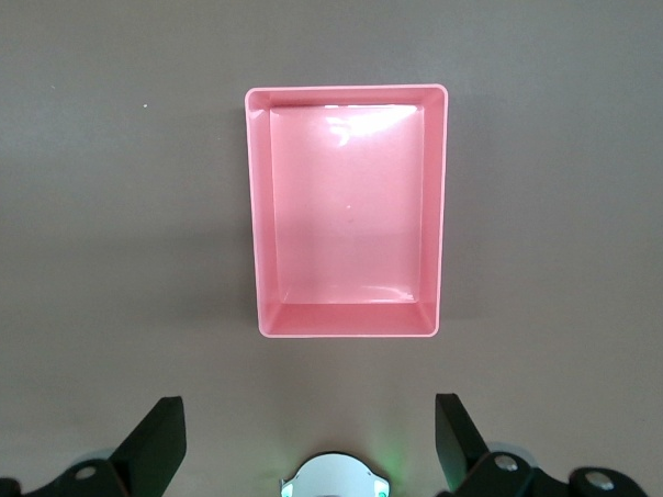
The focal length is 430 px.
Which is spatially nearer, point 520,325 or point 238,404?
point 520,325

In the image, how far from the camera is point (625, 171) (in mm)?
595

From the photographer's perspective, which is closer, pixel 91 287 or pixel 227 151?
pixel 227 151

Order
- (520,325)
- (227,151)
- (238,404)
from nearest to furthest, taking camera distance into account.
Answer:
(227,151) < (520,325) < (238,404)

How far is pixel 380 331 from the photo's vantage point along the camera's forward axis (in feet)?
1.885

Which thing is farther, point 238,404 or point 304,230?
point 238,404

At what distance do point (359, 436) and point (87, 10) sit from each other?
766mm

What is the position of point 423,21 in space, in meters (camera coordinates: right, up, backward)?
(0.123, 0.305, -0.564)

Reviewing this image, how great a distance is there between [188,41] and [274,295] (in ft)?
1.248

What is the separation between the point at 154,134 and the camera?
2.030ft

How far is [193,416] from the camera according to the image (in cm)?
73.0

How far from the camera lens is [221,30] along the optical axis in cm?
58.0

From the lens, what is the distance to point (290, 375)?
2.299 ft

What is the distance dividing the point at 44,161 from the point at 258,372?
46.1cm

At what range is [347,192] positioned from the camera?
62.5 centimetres

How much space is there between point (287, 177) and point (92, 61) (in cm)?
31.6

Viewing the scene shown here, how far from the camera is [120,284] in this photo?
26.70 inches

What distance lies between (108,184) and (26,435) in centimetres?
48.9

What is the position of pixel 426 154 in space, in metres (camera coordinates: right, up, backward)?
(0.133, 0.132, -0.593)

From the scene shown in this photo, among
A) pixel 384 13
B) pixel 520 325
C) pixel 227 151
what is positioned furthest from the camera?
pixel 520 325

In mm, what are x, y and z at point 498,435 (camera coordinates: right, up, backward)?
(283, -316, -709)

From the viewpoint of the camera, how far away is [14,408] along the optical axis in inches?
29.38

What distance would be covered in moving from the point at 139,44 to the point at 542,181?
60.2 centimetres
